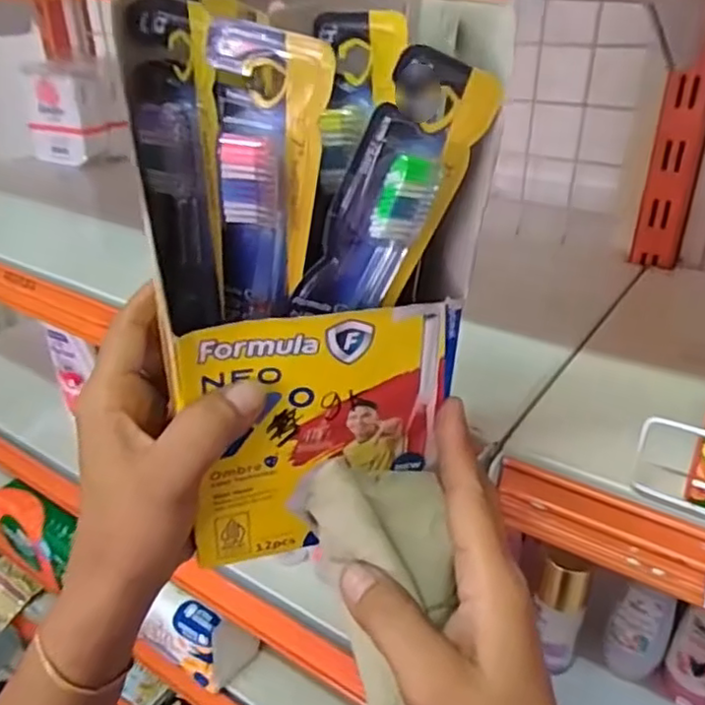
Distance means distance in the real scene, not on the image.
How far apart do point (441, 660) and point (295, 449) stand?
0.101 metres

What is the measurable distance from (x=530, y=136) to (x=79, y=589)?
22.81 inches

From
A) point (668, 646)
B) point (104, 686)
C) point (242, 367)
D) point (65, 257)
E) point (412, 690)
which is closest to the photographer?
point (412, 690)

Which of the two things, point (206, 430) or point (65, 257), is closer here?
point (206, 430)

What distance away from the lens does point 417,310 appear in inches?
9.94

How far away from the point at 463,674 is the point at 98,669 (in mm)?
158

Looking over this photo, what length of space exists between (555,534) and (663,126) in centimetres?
38.6

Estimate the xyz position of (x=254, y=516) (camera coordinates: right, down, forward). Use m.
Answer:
(-0.044, 0.073, 0.288)

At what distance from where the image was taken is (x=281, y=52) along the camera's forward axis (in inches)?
7.77

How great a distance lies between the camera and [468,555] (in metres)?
0.246

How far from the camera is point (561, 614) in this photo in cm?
47.7

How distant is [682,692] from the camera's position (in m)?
0.479

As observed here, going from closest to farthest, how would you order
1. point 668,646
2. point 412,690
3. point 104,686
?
point 412,690
point 104,686
point 668,646

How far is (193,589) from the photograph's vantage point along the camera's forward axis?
28.01 inches

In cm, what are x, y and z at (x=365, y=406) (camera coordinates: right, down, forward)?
(0.6, 2.3, 27.2)

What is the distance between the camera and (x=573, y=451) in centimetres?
35.9

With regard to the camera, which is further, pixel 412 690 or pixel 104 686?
pixel 104 686

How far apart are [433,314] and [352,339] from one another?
1.35 inches

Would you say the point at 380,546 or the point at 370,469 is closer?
the point at 380,546

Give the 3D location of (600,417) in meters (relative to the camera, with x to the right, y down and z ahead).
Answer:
(0.147, 0.039, 0.384)

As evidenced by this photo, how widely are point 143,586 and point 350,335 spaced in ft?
0.442

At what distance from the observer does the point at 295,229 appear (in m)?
0.232

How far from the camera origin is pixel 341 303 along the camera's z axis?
256mm
